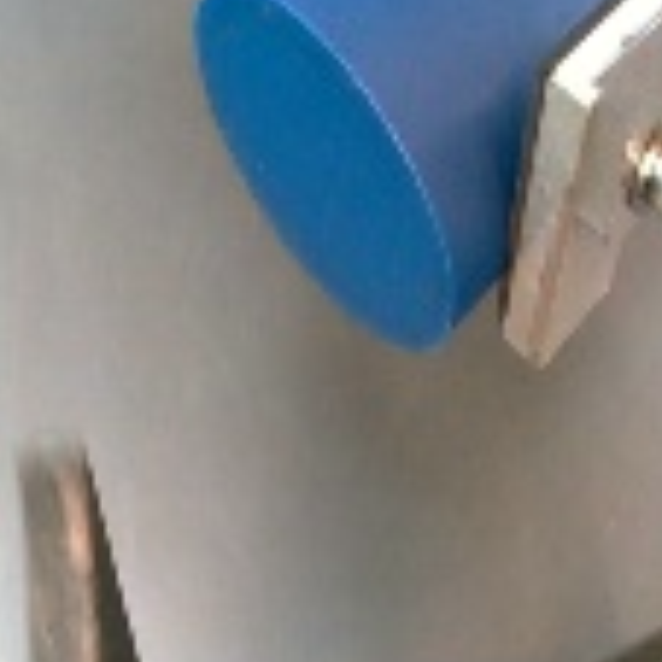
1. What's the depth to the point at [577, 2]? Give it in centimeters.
13.3 cm
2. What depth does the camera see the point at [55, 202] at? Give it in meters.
0.208 m
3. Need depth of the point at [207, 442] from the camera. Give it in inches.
7.1 in
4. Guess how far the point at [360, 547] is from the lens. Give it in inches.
6.8 in
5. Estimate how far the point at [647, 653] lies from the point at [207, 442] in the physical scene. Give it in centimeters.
8.6 cm
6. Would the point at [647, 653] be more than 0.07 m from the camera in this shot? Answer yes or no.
yes
